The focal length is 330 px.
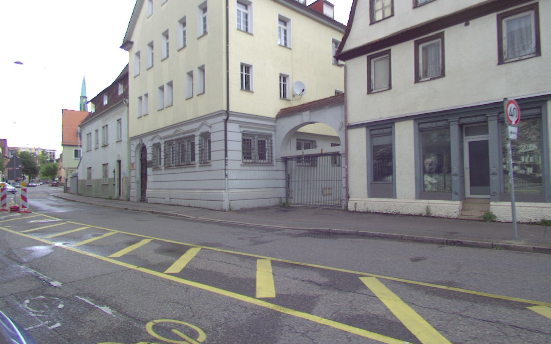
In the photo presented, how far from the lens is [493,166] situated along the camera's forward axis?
1083cm

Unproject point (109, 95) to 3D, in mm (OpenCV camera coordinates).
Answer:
(-14729, -6560, 30083)

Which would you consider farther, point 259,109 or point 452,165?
point 259,109

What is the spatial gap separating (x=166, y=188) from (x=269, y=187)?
22.3 feet

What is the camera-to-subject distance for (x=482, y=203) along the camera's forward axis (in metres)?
11.0

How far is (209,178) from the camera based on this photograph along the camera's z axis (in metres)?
16.5

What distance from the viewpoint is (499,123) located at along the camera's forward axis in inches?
403

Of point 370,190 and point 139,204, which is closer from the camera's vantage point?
point 370,190

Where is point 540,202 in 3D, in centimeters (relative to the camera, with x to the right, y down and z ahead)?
(764, 86, 946)

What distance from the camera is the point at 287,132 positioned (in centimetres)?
1711

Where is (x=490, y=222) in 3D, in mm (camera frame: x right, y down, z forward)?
(6597, 1500, 10112)

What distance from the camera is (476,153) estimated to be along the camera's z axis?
11.2 m

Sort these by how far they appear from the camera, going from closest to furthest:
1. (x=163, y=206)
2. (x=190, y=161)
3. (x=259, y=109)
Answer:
(x=259, y=109)
(x=190, y=161)
(x=163, y=206)

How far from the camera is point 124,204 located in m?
22.9

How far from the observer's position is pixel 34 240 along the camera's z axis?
9.08 metres

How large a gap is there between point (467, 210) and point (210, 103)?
1178 cm

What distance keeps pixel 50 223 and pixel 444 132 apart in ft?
49.6

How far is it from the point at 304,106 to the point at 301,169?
12.7 feet

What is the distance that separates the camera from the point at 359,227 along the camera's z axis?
10267 millimetres

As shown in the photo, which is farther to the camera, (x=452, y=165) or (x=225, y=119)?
(x=225, y=119)

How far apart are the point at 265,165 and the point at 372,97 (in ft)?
20.7

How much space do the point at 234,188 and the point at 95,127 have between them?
22069 millimetres

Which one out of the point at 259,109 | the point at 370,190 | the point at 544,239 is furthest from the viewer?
the point at 259,109
